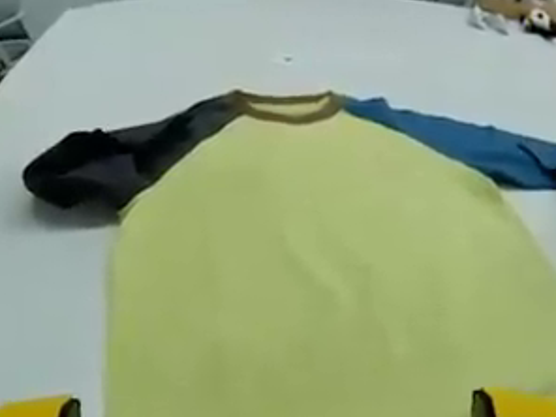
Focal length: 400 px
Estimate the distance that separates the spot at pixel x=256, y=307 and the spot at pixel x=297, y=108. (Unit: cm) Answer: 27.2 centimetres
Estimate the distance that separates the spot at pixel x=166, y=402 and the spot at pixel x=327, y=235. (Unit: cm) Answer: 17.2 centimetres
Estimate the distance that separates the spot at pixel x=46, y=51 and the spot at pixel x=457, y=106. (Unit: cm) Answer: 73.6 centimetres
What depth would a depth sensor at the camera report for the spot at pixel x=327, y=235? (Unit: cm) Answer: 30.6 centimetres
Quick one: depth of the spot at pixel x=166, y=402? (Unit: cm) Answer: 20.0 centimetres
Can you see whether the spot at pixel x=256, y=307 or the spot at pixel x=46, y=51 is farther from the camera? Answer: the spot at pixel x=46, y=51
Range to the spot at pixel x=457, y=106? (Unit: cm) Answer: 51.5 centimetres
